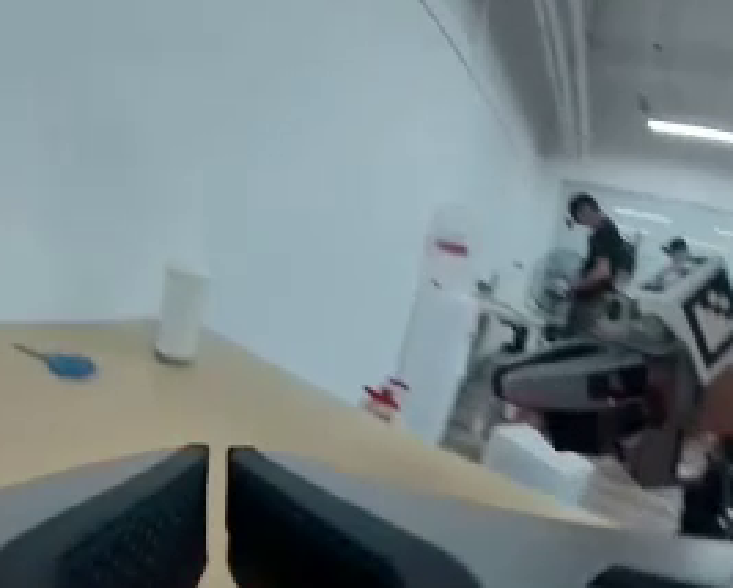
<question>Checking: how far is point (273,284) from my camera right now, in m?</question>
<answer>1.24 m</answer>
<question>i need the depth for point (146,265)
In m, please.</question>
<answer>0.81 m</answer>
<question>Let me know the depth of point (391,166). In m, please.</question>
<answer>1.73 m</answer>
<question>hey which is further back, point (525,61) or point (509,226)</question>
<answer>Point (509,226)</answer>
